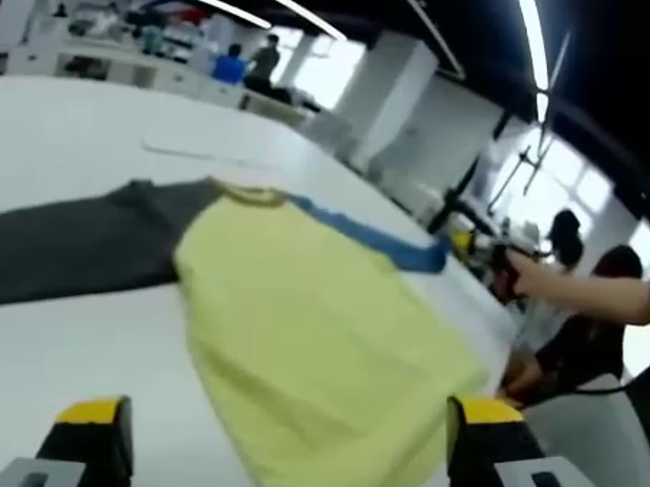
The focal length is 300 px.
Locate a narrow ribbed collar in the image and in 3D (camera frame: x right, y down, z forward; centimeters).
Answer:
[246, 195], at (-10.7, -6.8, 41.1)

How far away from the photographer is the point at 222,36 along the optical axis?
4.681 meters

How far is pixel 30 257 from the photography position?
0.485ft

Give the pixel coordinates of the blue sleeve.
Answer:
(370, 231)

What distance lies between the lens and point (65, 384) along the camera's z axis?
10.6 cm

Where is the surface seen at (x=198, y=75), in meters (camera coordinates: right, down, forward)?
(-0.932, -1.343, 1.965)

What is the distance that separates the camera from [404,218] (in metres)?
0.876

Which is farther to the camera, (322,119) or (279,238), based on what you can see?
(322,119)

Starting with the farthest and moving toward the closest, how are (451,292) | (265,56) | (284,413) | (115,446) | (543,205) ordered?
(265,56) → (543,205) → (451,292) → (284,413) → (115,446)

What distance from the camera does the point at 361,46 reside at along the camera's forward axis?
4535 mm

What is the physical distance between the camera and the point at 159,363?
0.516ft

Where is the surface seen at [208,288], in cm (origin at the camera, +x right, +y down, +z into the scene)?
(-9.2, 3.5, 22.6)

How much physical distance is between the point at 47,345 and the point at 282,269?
233mm

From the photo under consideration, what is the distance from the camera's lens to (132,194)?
273mm

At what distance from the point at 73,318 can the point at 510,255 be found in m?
0.622

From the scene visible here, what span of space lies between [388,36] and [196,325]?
5.060 metres

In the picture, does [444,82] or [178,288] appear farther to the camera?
[444,82]

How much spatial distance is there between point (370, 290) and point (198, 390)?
0.263 meters

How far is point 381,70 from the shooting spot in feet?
12.999
